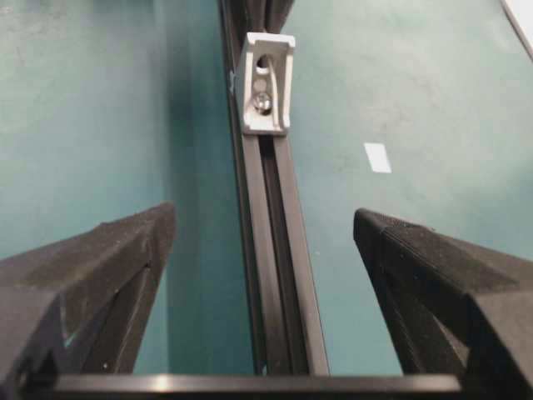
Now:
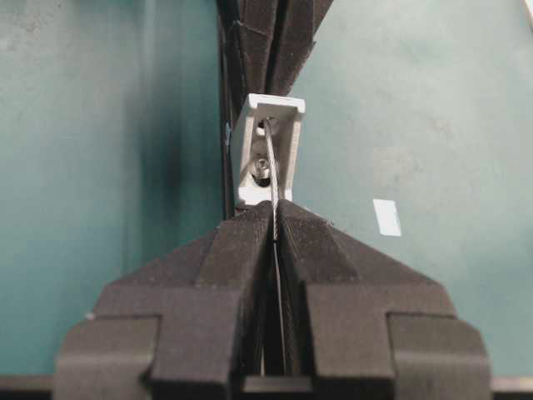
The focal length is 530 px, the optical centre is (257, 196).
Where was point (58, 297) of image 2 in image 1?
[95, 222]
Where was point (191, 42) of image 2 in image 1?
[196, 21]
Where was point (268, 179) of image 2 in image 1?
[268, 109]
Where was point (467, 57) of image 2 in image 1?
[443, 27]
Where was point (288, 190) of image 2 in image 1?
[286, 116]
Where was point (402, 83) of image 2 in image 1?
[385, 50]
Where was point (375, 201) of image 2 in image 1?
[366, 144]
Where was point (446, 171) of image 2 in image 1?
[429, 119]
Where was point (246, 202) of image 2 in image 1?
[251, 127]
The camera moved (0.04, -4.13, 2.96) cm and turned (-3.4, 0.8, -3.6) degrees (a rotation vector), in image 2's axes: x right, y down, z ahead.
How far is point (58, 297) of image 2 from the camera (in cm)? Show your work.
Match in image 1: (95, 222)
Lens distortion: small
Corrected for the turn = (95, 222) rotated by (3.4, -0.8, 3.6) degrees = (87, 180)
Shift in y = 180 − 297 = -117 px
Pixels from centre = 180 − 196 = -16 px
Depth = (focal length × move down − pixels from centre × move ahead) / shift = (530 × (-4.13) − (-16) × 2.96) / (-117) = (-2188.9 − (-47.36)) / (-117) = -2141.54 / (-117) = 18.3 cm
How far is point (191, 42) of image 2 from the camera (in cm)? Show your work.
Match in image 1: (196, 21)
Lens distortion: small
Corrected for the turn = (196, 21) rotated by (3.4, -0.8, 3.6) degrees = (199, -19)
Shift in y = -19 − 42 = -61 px
Pixels from centre = -19 − 196 = -215 px
Depth = (focal length × move down − pixels from centre × move ahead) / shift = (530 × (-4.13) − (-215) × 2.96) / (-61) = (-2188.9 − (-636.4)) / (-61) = -1552.5 / (-61) = 25.5 cm
